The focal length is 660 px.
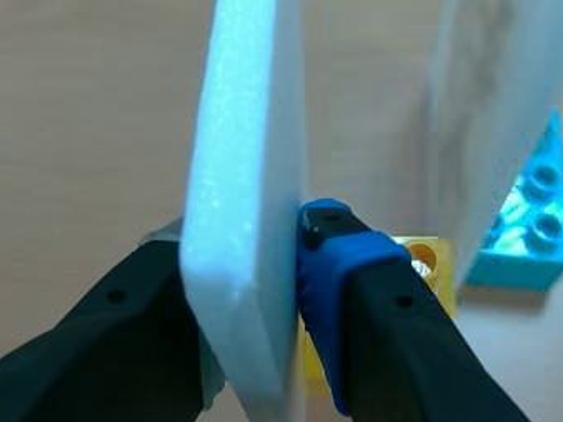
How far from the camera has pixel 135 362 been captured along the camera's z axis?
88 millimetres

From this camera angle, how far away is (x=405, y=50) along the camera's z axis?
0.798ft

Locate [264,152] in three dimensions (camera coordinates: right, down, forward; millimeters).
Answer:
(-2, -7, 75)

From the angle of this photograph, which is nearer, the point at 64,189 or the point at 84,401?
the point at 84,401

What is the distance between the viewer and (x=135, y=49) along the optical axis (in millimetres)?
250

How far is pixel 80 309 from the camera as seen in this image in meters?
0.09

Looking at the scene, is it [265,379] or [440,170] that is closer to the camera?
[265,379]

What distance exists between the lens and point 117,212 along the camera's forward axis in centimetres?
21.5

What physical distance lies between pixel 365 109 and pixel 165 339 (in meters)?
0.15

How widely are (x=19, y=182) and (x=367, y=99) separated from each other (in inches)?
4.78

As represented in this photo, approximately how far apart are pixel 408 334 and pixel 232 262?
0.084ft

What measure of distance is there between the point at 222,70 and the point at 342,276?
0.04 m

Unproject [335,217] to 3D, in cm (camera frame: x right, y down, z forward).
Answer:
(1.0, 0.1, 11.5)

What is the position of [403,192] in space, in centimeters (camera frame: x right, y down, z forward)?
(4.1, -0.6, 21.4)

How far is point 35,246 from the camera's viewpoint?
0.21 m

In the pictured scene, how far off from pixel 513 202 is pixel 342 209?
8.9 centimetres

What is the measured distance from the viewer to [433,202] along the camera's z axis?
0.21m

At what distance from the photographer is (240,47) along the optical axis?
0.08 m

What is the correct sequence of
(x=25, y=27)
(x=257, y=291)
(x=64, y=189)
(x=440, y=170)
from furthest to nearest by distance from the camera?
(x=25, y=27) → (x=64, y=189) → (x=440, y=170) → (x=257, y=291)

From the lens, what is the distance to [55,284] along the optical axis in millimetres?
204

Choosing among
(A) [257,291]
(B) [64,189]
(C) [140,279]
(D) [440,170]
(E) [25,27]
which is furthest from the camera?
(E) [25,27]

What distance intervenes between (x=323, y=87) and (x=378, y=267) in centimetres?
15.0

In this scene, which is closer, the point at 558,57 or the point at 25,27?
the point at 558,57
